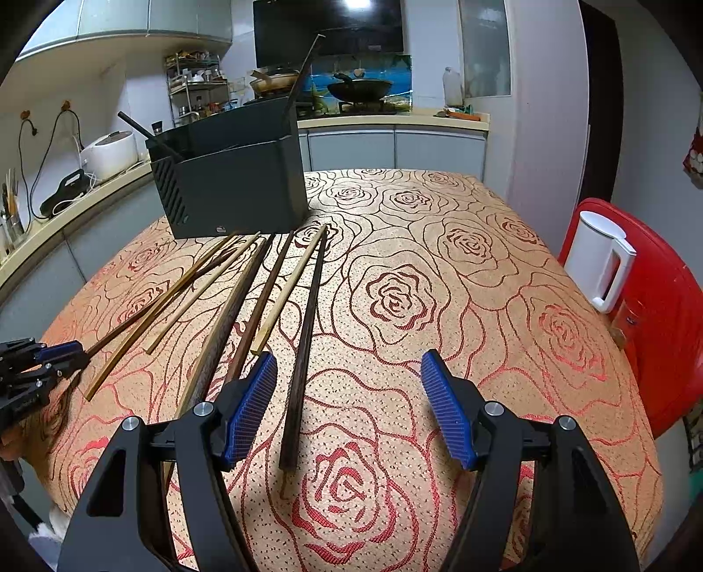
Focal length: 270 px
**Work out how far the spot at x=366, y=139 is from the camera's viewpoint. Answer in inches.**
Approx. 38.9 in.

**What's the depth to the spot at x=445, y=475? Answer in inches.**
Approx. 4.1 in.

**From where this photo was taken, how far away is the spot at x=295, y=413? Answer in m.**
Approx. 0.138 m.

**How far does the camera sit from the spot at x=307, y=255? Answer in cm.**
Approx. 26.7 cm.

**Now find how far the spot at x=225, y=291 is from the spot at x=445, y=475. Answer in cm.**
Approx. 22.6 cm.

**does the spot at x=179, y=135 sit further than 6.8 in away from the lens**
Yes.

